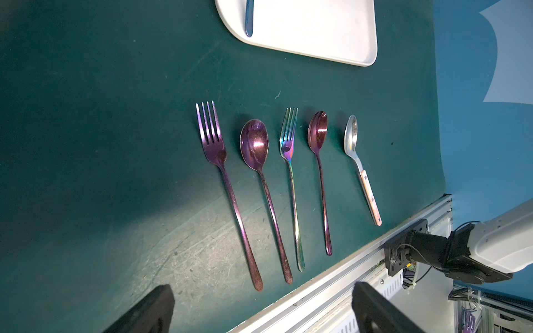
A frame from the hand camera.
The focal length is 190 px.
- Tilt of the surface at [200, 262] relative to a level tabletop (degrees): 0
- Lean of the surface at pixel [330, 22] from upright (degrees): 90
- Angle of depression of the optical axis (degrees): 58
